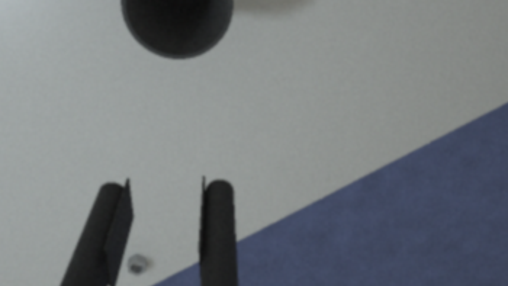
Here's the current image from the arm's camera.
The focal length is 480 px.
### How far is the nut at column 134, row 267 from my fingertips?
Approximately 42.4 cm.

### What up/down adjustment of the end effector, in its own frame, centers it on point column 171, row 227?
24.2 cm down in the wrist view.

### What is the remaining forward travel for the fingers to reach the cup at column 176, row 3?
Looks like 29.5 cm.

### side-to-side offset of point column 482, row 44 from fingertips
Approximately 24.4 cm right.

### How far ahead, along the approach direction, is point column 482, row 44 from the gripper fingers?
About 30.6 cm, forward only.

